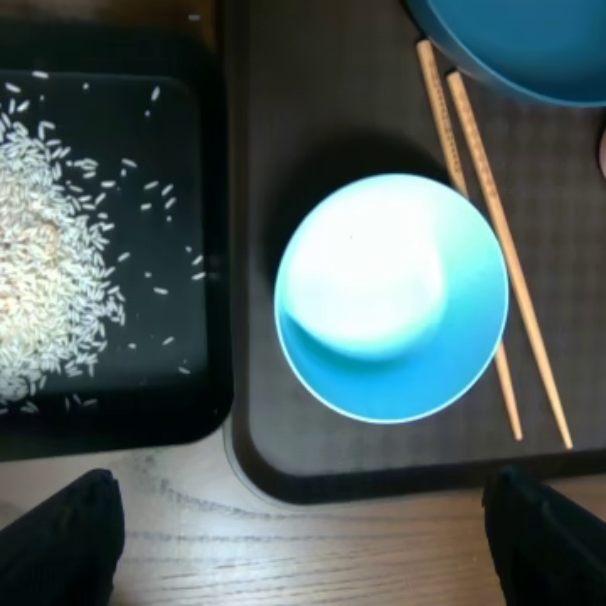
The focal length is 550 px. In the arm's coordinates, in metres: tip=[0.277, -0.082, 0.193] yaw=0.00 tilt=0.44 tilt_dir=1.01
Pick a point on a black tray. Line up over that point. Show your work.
Black tray: pixel (164, 406)
Spot straight below the gripper: (204, 335)
Gap right in the picture ≈ -0.021 m
Gap up in the picture ≈ -0.037 m
Picture right, in the arm's axes = (cos(yaw), sin(yaw)) = (cos(0.00), sin(0.00)) = (1.000, 0.000)
Picture up, in the arm's axes = (-sin(yaw), cos(yaw)) = (0.000, 1.000)
Move = gap right × picture right + gap up × picture up = -0.021 × (1.000, 0.000) + (-0.037) × (0.000, 1.000) = (-0.021, -0.037) m
Goal = tip + move = (0.277, -0.082) + (-0.021, -0.037) = (0.256, -0.119) m
Distance to move = √((-0.021)² + (-0.037)²) = 0.043 m
Lined up to begin with (within 0.02 m)? 0.043 ≥ 0.02, so no
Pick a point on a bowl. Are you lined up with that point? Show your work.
Bowl: pixel (391, 288)
Spot straight below the gripper: (204, 335)
Gap right in the picture ≈ 0.104 m
Gap up in the picture ≈ 0.025 m
Picture right, in the arm's axes = (cos(yaw), sin(yaw)) = (cos(0.00), sin(0.00)) = (1.000, 0.000)
Picture up, in the arm's axes = (-sin(yaw), cos(yaw)) = (0.000, 1.000)
Move = gap right × picture right + gap up × picture up = 0.104 × (1.000, 0.000) + 0.025 × (0.000, 1.000) = (0.104, 0.025) m
Goal = tip + move = (0.277, -0.082) + (0.104, 0.025) = (0.381, -0.057) m
Distance to move = √(0.104² + 0.025²) = 0.107 m
Lined up (within 0.02 m)? 0.107 ≥ 0.02, so no
